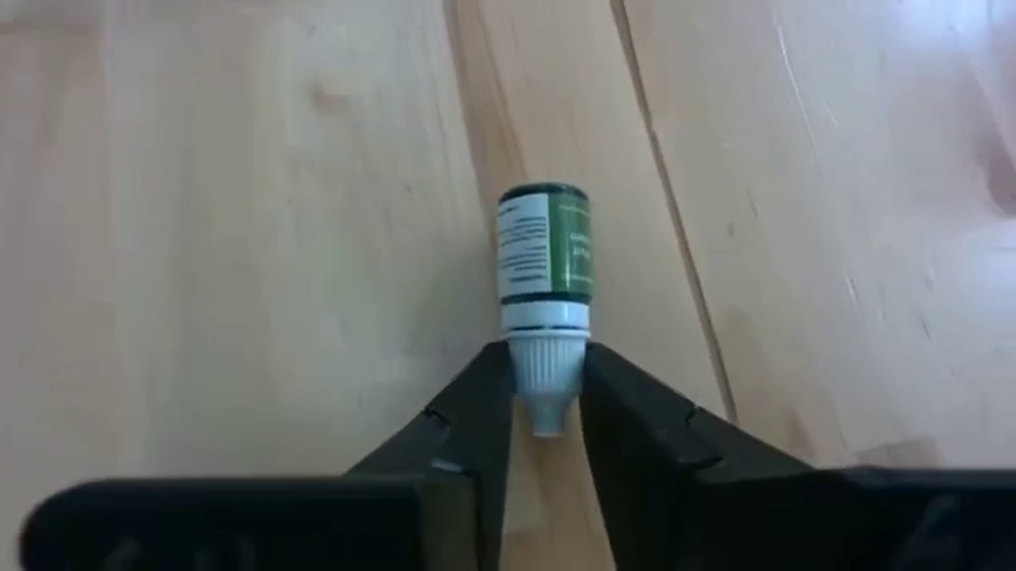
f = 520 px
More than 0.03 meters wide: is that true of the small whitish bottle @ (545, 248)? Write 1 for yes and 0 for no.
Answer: 0
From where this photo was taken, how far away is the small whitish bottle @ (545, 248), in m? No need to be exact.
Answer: Around 0.10 meters.
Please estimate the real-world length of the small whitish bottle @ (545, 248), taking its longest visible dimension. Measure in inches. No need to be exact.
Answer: 2 inches end to end.
